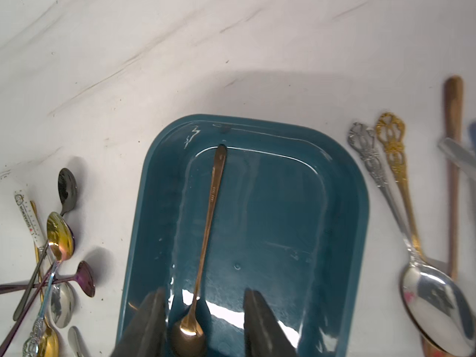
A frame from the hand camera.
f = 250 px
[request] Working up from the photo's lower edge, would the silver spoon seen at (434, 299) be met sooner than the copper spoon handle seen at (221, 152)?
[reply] Yes.
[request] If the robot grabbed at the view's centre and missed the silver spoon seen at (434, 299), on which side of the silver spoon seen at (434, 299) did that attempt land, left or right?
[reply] Left.
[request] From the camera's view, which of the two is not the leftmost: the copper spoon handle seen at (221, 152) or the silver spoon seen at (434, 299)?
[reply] The silver spoon.
